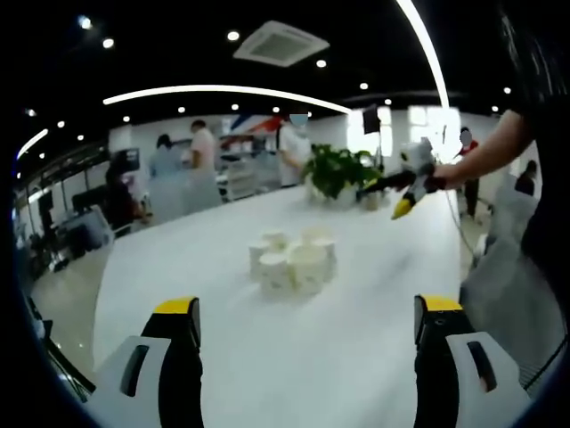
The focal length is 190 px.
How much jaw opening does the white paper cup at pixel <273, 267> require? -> Around 6.0 centimeters, I'd say.
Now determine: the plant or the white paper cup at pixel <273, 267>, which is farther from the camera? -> The plant is the farther one.
